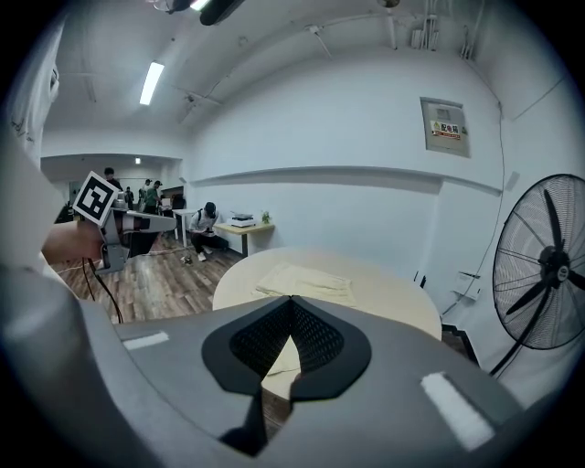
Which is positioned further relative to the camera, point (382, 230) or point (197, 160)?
point (197, 160)

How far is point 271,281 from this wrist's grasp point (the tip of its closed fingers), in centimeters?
50.6

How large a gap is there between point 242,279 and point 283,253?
375mm

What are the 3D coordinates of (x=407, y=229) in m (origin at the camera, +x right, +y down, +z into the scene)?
(1.024, 0.003, 1.045)

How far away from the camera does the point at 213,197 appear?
2610 millimetres

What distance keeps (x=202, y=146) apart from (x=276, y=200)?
242.3 cm

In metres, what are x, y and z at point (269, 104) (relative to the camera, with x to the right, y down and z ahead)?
(-0.318, -1.647, 1.449)

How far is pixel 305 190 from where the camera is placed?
1527 mm

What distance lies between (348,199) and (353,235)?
0.36m

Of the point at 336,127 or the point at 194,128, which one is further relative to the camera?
the point at 194,128

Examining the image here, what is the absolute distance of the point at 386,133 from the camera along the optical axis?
0.90m

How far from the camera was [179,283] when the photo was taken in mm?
1376

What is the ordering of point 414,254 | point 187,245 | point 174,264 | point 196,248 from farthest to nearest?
point 187,245 → point 196,248 → point 174,264 → point 414,254

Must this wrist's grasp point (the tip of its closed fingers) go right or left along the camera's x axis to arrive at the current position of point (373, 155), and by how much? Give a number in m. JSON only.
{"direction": "right", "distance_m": 0.683}

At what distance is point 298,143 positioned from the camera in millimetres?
1340

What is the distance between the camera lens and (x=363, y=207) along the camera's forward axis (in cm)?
123.5

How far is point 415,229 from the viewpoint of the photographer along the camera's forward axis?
1006 mm

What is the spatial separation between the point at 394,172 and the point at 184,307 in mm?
2363

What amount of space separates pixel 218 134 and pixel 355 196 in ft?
8.63

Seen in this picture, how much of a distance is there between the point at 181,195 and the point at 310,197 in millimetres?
3795

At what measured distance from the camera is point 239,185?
82.84 inches

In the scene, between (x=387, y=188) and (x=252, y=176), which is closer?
(x=387, y=188)

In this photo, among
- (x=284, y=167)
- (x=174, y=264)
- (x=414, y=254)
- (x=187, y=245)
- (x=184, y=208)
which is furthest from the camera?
(x=184, y=208)

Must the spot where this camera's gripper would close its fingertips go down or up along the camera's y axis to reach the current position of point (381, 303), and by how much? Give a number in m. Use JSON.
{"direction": "down", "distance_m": 0.227}

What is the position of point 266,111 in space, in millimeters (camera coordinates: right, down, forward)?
(-354, -1548, 1487)

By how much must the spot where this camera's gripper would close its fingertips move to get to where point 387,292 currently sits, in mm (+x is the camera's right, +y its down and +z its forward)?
(408, 219, 393)

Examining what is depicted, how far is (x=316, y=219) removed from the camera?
1512mm
